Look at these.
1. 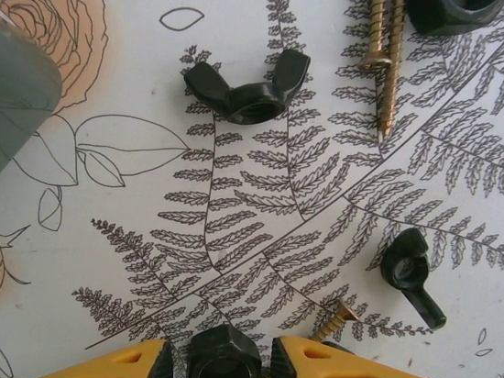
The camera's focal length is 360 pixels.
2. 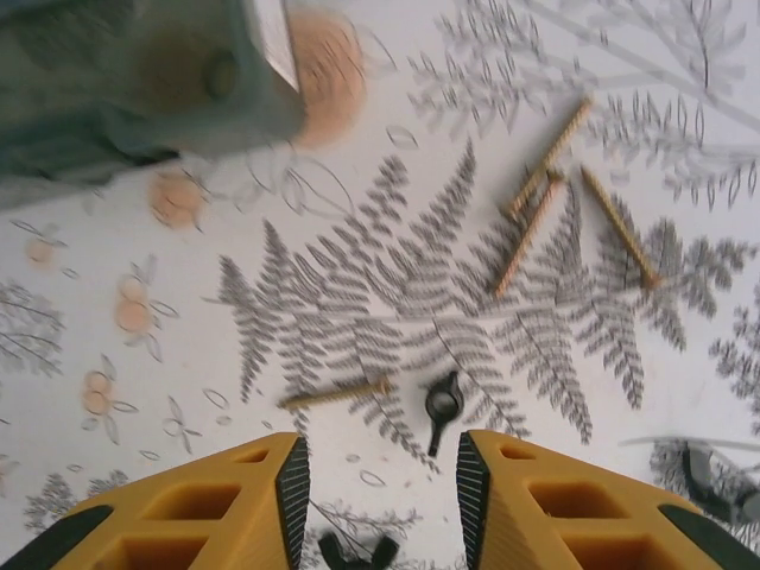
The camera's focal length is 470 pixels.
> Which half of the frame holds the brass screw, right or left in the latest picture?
Right
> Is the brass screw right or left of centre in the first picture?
Right
